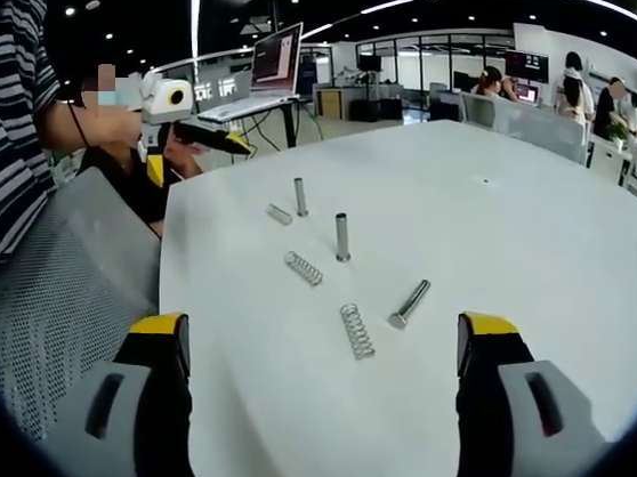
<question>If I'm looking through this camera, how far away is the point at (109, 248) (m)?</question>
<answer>0.224 m from the camera.</answer>
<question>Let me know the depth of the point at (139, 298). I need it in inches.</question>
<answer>9.3 in.</answer>
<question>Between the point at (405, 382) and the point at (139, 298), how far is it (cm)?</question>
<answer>30.2 cm or so.</answer>
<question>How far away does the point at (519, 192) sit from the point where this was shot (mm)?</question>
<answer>Roughly 387 mm from the viewpoint.</answer>
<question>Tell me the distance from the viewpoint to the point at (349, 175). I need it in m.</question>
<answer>It's about 0.503 m away.</answer>
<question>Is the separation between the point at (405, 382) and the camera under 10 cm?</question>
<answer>No</answer>
